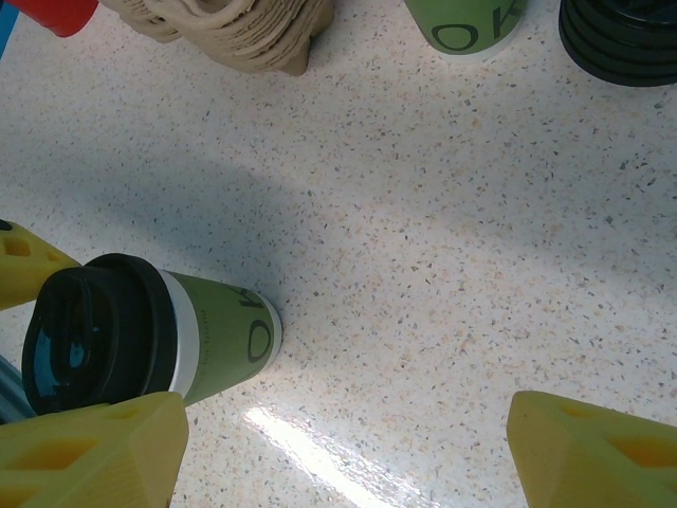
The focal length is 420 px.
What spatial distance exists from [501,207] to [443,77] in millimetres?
100

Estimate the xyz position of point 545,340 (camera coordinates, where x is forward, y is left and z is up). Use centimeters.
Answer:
(22.6, -11.3, -4.5)

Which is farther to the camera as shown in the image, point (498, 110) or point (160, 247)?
point (160, 247)

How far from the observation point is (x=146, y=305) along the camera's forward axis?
0.616 feet

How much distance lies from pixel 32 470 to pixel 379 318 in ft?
0.72

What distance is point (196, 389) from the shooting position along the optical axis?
20.3 cm

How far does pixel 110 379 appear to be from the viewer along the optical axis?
0.17 meters

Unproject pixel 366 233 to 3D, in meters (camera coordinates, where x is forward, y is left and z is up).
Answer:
(0.281, -0.018, 0.017)

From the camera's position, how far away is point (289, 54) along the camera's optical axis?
280 mm

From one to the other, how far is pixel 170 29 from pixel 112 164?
0.15 meters

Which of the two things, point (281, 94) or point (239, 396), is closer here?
point (239, 396)

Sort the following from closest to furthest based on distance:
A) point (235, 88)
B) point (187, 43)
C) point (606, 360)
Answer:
point (606, 360) → point (235, 88) → point (187, 43)

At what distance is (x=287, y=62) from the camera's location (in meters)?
0.29

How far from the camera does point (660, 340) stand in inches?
8.09

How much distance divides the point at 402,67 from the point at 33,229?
1.364 ft

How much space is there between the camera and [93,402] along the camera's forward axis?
0.17 m

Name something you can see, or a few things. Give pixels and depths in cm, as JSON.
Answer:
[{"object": "green cup", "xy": [465, 26], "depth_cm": 23.2}, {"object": "takeout coffee", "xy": [149, 339], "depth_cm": 18.3}, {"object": "speckled table", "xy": [424, 233], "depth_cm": 26.5}, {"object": "cardboard cup carrier", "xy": [234, 26], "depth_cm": 24.4}]

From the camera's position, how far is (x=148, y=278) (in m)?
0.19
